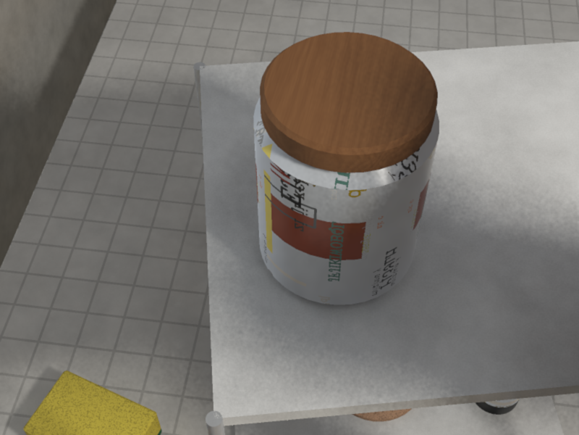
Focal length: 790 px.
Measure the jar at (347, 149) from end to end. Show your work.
Actual size ≈ 13.5 cm
Edges: (342, 32), (354, 303)
Size in pixels = √((354 − 342)² + (303 − 32)²) = 271 px
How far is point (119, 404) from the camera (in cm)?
68.8
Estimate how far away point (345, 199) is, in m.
0.342
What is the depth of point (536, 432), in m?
0.703
